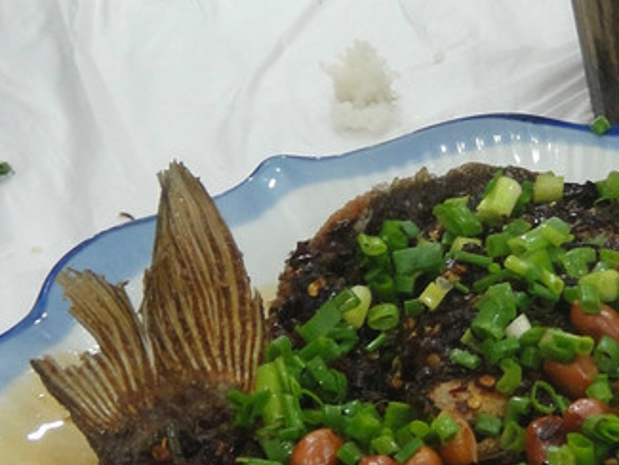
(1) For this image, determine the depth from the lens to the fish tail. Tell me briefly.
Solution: The fish tail is at a depth of 96.3 centimeters.
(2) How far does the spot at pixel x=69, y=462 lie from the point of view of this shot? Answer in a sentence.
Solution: The spot at pixel x=69, y=462 appears at a camera distance of 96.8 centimeters.
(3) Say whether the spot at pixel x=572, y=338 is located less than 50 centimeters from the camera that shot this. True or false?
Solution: False
